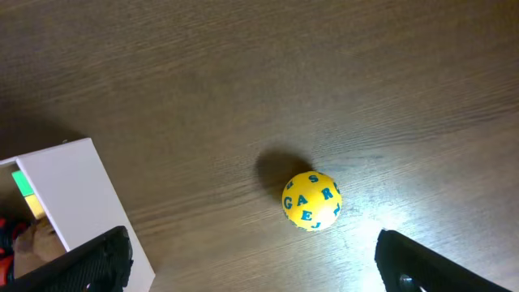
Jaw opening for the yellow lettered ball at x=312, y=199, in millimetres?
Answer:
60 millimetres
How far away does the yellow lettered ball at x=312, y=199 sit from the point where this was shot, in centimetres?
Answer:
26.6 centimetres
